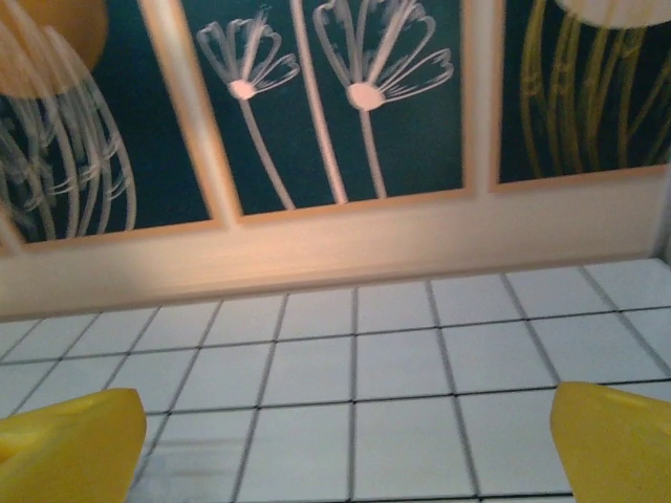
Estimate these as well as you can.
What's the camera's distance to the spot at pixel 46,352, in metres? 0.568
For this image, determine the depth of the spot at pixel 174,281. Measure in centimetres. 63.1
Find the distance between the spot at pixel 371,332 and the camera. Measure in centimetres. 49.9
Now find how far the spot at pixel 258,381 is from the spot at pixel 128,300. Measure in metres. 0.314
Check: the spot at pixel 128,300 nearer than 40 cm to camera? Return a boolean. false
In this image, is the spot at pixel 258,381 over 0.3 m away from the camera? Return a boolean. true
